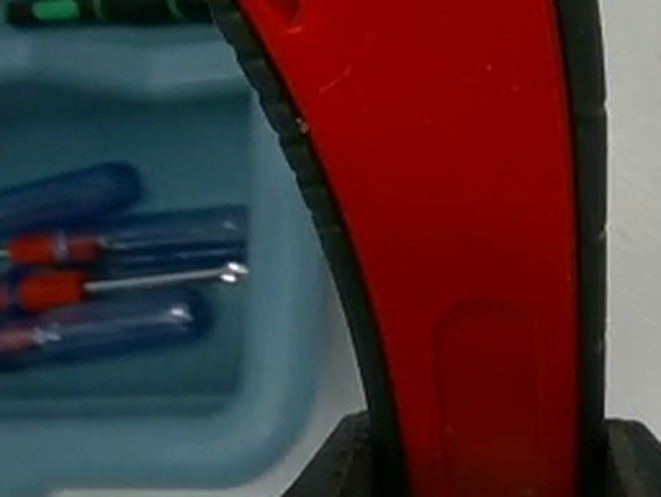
<question>Looking at this photo, what's the depth of point <173, 57>?</question>
<answer>354 millimetres</answer>
<question>I need to know which is nearer the camera, point <312, 390> or point <39, 91>.</question>
<answer>Point <312, 390></answer>
<question>So how far away from us is point <420, 117> in this picture?</question>
<answer>105 millimetres</answer>
<question>how far is it point <232, 413> to point <420, 117></question>
<answer>187 millimetres</answer>
<question>How far would I have to move to get from point <39, 91> to point <173, 57> in a straight line?</question>
<answer>47 millimetres</answer>
<question>Could you estimate how far point <232, 413> is from the camera?</question>
<answer>279 millimetres</answer>
<question>For this photo, is point <613, 209> or point <502, 457> closer to the camera?</question>
<answer>Point <502, 457></answer>
